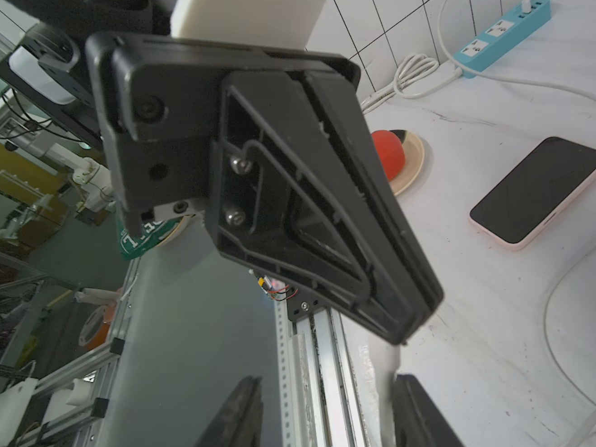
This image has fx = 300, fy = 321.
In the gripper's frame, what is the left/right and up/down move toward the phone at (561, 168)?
28.4 centimeters right; 2.7 centimeters down.
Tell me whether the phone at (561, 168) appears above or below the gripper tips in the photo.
Above.
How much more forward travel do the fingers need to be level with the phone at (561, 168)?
29.9 centimeters forward.
